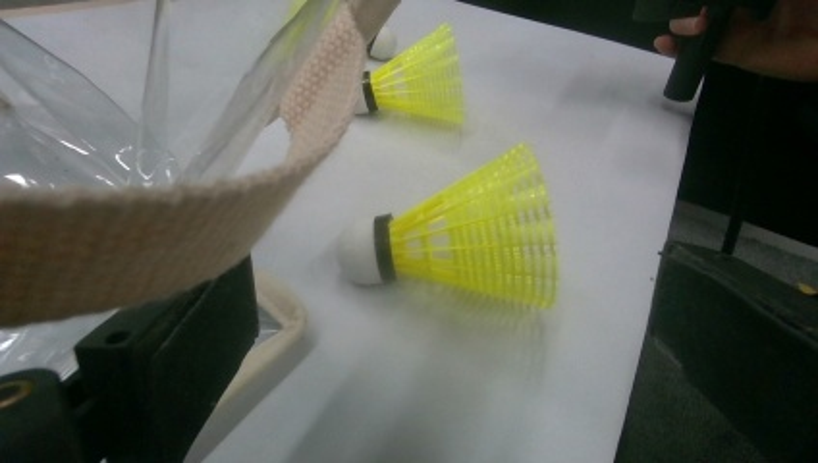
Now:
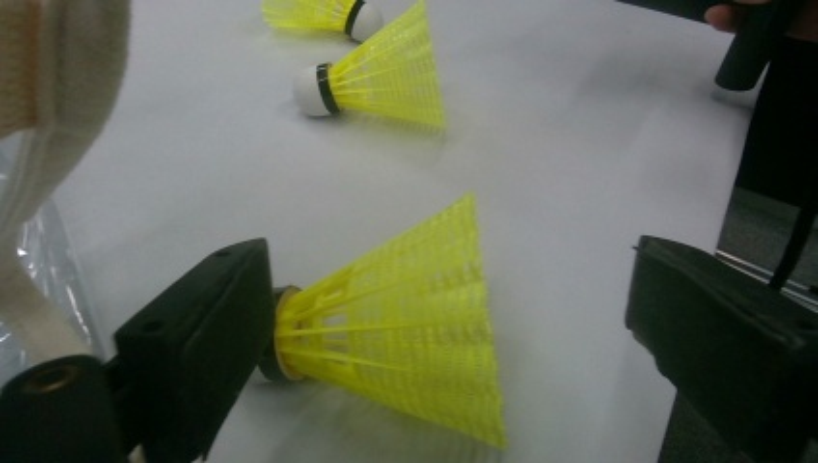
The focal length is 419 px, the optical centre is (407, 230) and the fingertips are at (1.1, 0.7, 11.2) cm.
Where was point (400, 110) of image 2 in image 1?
[428, 108]
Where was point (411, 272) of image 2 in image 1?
[494, 186]
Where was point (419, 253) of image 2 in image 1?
[497, 176]
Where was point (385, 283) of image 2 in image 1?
[475, 194]
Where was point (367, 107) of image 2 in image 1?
[400, 106]
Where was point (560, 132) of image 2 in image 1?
[550, 128]
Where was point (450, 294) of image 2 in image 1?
[523, 194]
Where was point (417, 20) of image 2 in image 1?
[446, 37]
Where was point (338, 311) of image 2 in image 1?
[439, 218]
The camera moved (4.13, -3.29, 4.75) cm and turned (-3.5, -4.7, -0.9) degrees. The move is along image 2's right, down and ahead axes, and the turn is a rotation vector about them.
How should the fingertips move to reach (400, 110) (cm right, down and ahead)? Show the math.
In image 1: (428, 108)
Lens distortion: small
Without the rotation = (428, 108) rotated by (3.5, 4.7, 0.9) degrees = (466, 79)
Disparity in x = 466 − 400 = 66 px
Pixels from centre = 466 − 407 = 59 px
Depth = (focal length × move right − pixels from centre × move ahead) ÷ disparity = (419 × 4.13 − 59 × 4.75) ÷ 66 = (1730.47 − 280.25) ÷ 66 = 1450.22 ÷ 66 = 22.0 cm
Right of the camera = (x − centre x) × depth ÷ focal length = (400 − 407) × 22.0 ÷ 419 = -0.4 cm
Down from the camera = (y − centre y) × depth ÷ focal length = (110 − 230) × 22.0 ÷ 419 = -6.3 cm
From the fingertips = (right, down, depth) − fingertips = (-0.4, -6.3, 22.0) − (1.1, 0.7, 11.2) = (-1.5, -7.0, 10.8) cm
Between the fingers? no
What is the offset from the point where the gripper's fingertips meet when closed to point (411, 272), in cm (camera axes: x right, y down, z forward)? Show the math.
In image 1: (494, 186)
Lens distortion: small
Without the rotation = (494, 186) rotated by (3.5, 4.7, 0.9) degrees = (532, 160)
Disparity in x = 532 − 411 = 121 px
Pixels from centre = 532 − 407 = 125 px
Depth = (focal length × move right − pixels from centre × move ahead) ÷ disparity = (419 × 4.13 − 125 × 4.75) ÷ 121 = (1730.47 − 593.75) ÷ 121 = 1136.72 ÷ 121 = 9.4 cm
Right of the camera = (x − centre x) × depth ÷ focal length = (411 − 407) × 9.4 ÷ 419 = 0.1 cm
Down from the camera = (y − centre y) × depth ÷ focal length = (272 − 230) × 9.4 ÷ 419 = 0.9 cm
From the fingertips = (right, down, depth) − fingertips = (0.1, 0.9, 9.4) − (1.1, 0.7, 11.2) = (-1.0, 0.2, -1.8) cm
Between the fingers? yes
